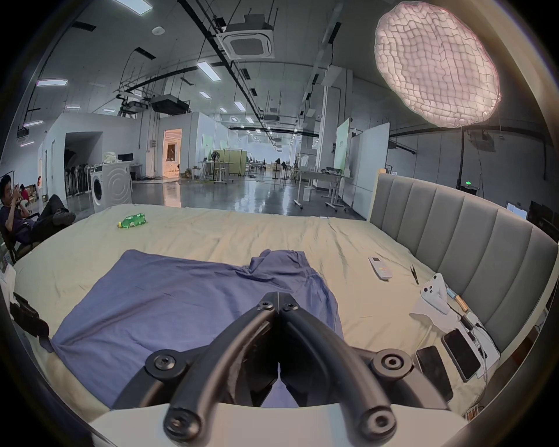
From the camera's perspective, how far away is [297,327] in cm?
7.1

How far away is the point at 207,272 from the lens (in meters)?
0.43

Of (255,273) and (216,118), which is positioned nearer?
(255,273)

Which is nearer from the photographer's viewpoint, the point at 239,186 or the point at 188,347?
the point at 188,347

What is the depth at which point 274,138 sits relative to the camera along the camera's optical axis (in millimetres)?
6467

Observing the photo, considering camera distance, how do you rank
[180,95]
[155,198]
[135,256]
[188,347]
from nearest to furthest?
[188,347] < [135,256] < [155,198] < [180,95]

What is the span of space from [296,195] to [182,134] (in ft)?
18.30

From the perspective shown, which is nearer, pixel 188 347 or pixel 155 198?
pixel 188 347

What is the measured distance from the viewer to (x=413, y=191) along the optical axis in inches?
24.68

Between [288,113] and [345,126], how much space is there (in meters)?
4.29

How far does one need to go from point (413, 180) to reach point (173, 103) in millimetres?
7477

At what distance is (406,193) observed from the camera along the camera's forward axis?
68.5 cm

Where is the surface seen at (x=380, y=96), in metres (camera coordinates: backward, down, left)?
(-4.723, -5.332, -4.210)

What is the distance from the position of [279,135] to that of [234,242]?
22.817 ft

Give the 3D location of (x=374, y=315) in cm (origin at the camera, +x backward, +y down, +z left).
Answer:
(-32.6, 22.7, -23.6)

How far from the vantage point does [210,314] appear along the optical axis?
11.84 inches

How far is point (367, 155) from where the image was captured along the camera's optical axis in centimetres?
278.4

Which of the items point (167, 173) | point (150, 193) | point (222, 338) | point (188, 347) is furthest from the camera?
point (167, 173)

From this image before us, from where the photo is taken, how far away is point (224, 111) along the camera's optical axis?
6.25 metres

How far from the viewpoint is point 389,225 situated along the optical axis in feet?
2.68

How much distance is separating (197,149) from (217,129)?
4.495ft

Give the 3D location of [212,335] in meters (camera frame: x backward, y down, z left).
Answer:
(-0.253, 0.216, 0.128)

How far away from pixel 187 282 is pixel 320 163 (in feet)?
19.11
